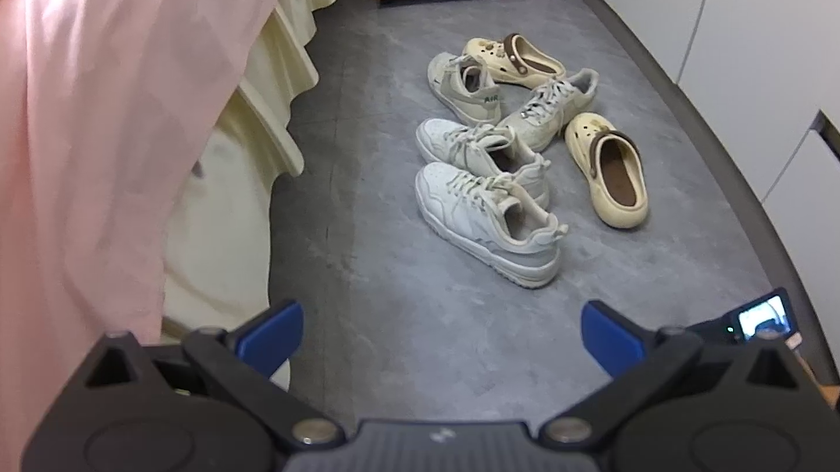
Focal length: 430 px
Question: Can you estimate how wide the white sneaker located at x=489, y=217 actually is in meters?
Answer: 0.132 m

Question: Which is the more faraway one, the white sneaker located at x=489, y=217 or the pink cover located at x=121, y=39?
Answer: the white sneaker

Question: Distance, the pink cover located at x=121, y=39 to the white sneaker located at x=489, y=217 in meters?
Answer: 0.516 m

